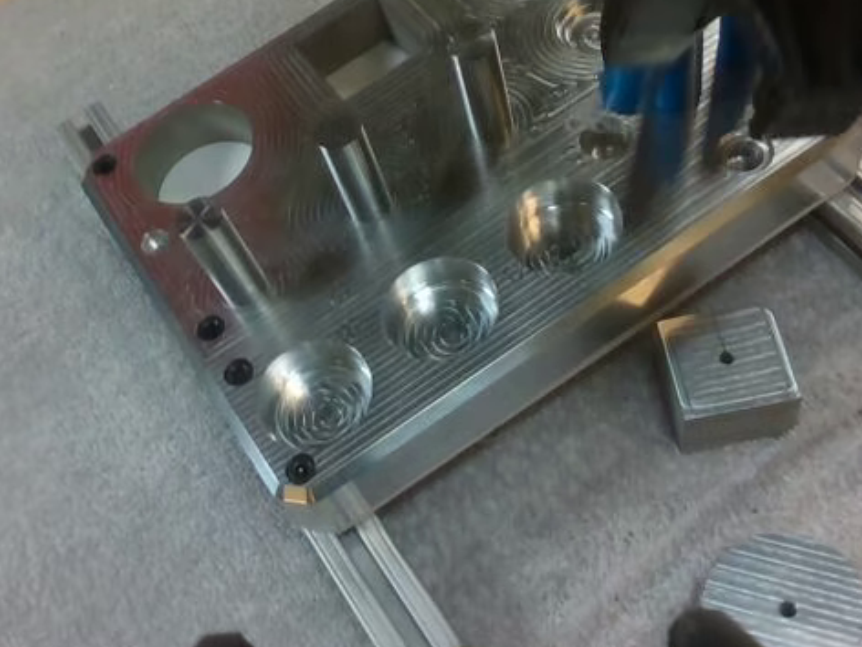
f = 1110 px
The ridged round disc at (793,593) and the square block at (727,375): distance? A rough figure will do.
approx. 8 cm
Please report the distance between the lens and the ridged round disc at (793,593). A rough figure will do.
approx. 34 cm
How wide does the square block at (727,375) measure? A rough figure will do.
approx. 4 cm
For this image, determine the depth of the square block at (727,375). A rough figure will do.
approx. 38 cm
